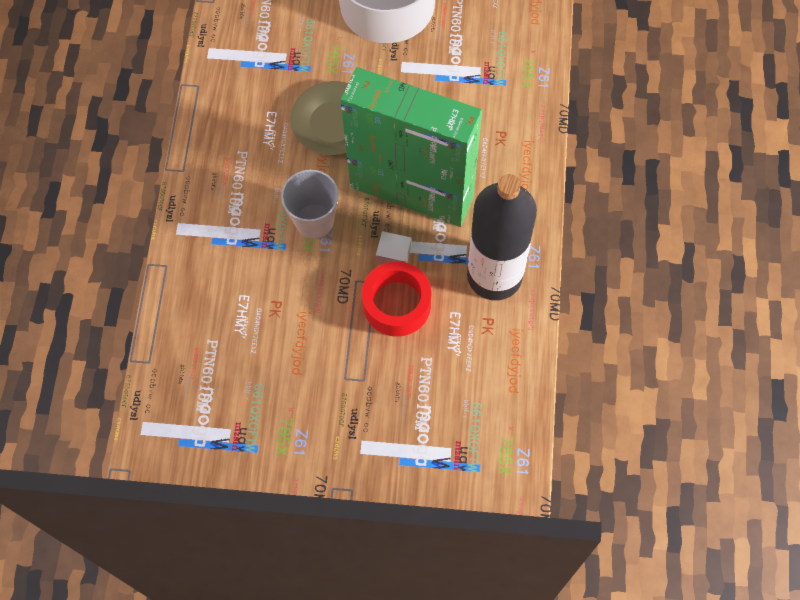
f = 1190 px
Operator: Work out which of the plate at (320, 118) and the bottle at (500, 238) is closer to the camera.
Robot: the bottle
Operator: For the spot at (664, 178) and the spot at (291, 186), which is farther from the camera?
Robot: the spot at (664, 178)
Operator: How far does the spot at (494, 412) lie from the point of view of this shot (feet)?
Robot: ~5.9 ft
